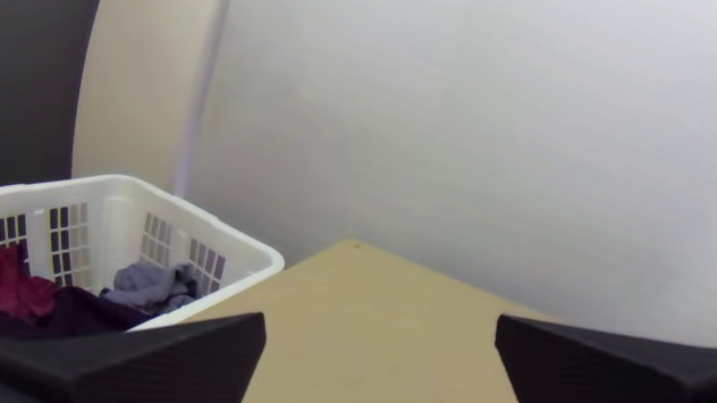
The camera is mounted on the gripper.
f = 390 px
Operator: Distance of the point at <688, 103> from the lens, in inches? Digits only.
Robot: 17.4
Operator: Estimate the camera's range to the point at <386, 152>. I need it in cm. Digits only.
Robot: 64.0
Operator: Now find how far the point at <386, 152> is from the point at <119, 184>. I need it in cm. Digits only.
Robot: 48.1
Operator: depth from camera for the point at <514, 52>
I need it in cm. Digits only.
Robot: 53.9
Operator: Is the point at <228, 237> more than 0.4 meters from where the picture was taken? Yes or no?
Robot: yes
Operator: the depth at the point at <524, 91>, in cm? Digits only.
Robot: 54.6
